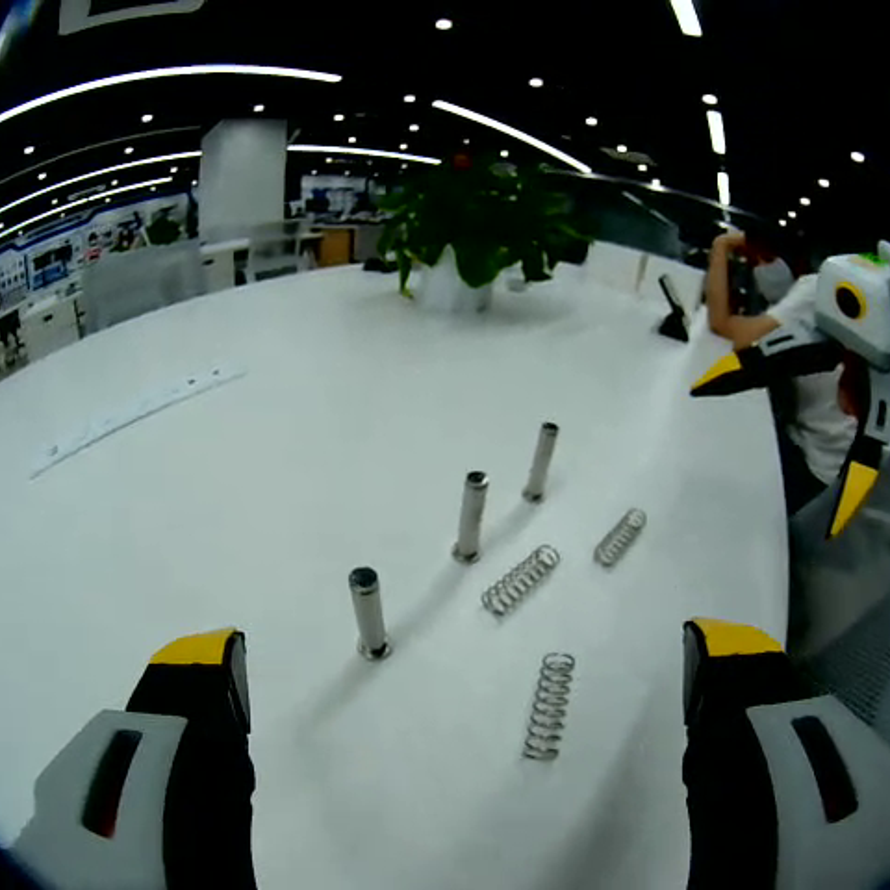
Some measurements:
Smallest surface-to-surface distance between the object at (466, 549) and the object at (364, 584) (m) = 0.07
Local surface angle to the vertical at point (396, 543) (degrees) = 90
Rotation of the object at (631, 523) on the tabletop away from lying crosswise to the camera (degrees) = 42
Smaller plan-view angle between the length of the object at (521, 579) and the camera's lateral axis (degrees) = 42
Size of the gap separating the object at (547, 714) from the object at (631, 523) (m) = 0.07
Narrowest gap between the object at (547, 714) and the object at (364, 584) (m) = 0.07
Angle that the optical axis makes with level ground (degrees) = 34
